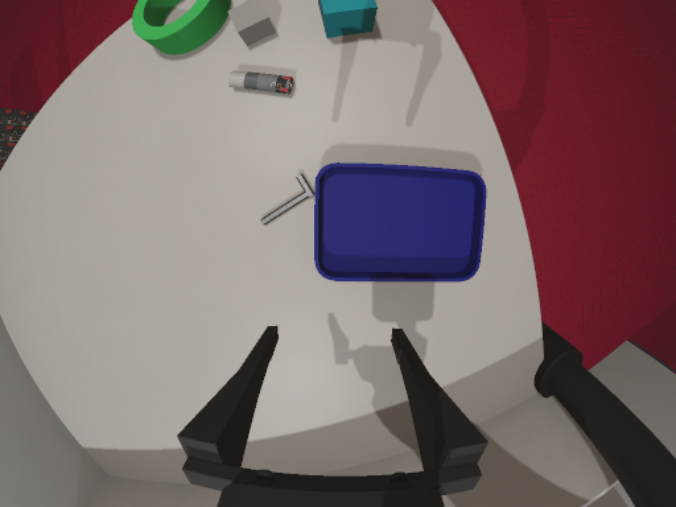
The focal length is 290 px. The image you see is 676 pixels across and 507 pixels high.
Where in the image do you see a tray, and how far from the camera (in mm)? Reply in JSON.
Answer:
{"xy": [398, 222], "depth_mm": 288}

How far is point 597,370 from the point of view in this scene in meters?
1.028

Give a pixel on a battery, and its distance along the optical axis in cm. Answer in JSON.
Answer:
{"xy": [260, 82], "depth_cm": 24.4}

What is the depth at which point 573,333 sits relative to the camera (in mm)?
1017

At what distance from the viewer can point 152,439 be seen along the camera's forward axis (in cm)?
38.2

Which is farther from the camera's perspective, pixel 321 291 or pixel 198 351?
pixel 198 351

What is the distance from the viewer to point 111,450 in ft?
1.343

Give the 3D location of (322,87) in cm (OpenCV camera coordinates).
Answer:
(-1.5, -16.8, 26.1)

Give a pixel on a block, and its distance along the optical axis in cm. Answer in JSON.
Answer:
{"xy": [347, 16], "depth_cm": 20.8}

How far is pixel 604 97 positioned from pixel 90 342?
1.856 metres

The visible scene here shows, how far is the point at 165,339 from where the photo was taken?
1.078 feet

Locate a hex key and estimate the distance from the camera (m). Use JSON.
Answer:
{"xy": [292, 201], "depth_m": 0.281}

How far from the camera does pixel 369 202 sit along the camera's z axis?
0.932ft

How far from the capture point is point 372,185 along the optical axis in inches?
11.04

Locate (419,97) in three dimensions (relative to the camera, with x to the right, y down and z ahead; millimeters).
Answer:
(84, -161, 261)

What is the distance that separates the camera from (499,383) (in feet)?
1.112

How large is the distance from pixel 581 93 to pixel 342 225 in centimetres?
129.8

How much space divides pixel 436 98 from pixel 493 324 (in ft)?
0.887

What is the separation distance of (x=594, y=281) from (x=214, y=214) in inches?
58.27

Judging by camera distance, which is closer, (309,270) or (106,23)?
(309,270)

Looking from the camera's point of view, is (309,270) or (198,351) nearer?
(309,270)
